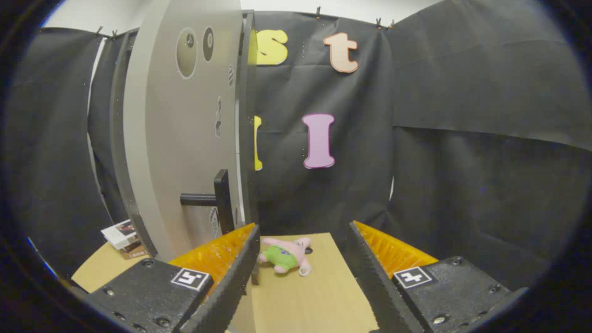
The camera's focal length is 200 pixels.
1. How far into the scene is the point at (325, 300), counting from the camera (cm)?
Around 51.9cm.
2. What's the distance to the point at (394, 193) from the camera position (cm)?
Maybe 100.3cm.
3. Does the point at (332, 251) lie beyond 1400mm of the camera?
No
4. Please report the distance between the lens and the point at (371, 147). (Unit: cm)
Depth: 99.6cm.
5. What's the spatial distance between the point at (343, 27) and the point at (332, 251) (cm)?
My estimate is 130.0cm.
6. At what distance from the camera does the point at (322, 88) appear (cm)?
Around 92.4cm.
